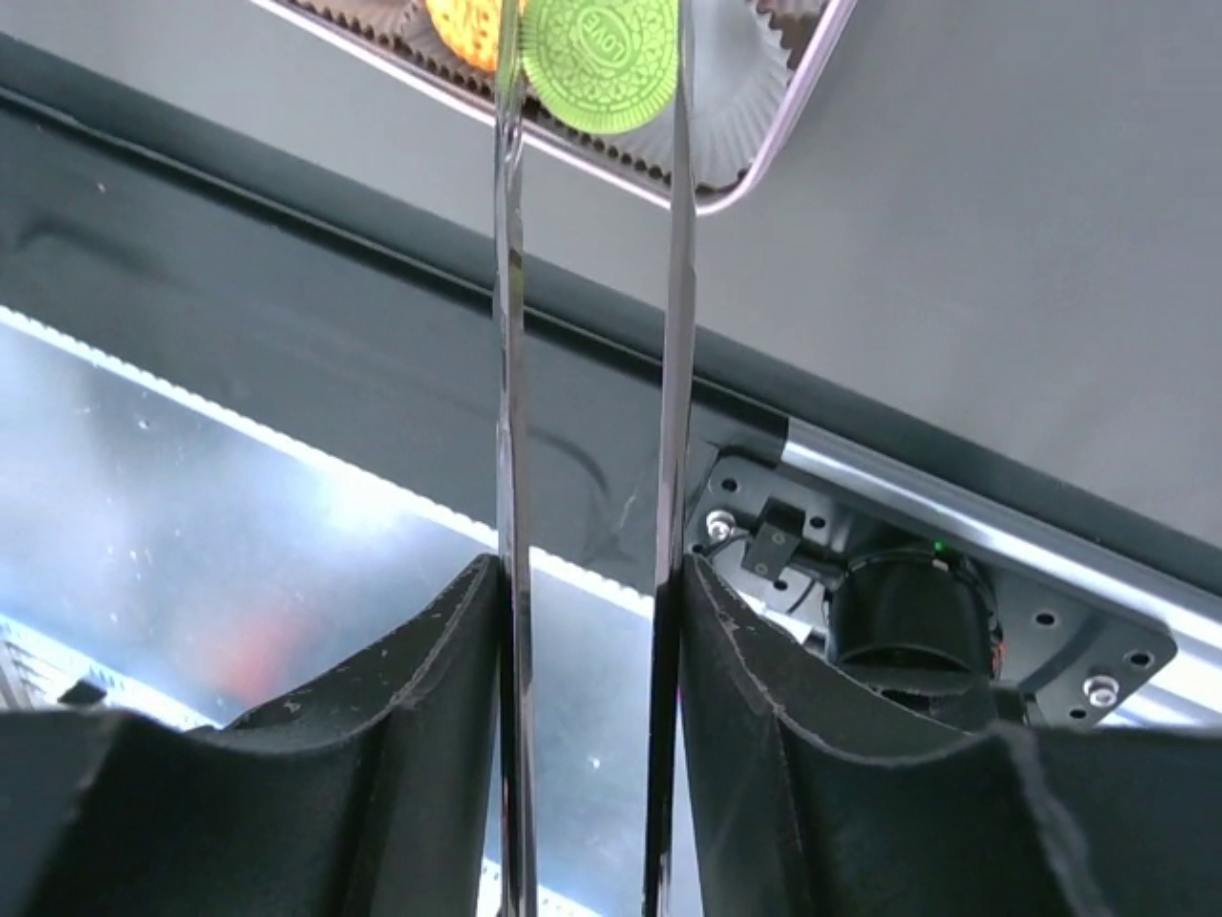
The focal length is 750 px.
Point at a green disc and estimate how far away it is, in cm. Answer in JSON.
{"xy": [600, 58], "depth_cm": 15.0}
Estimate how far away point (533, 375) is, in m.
0.333
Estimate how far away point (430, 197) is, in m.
0.307
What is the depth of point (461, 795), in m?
0.092
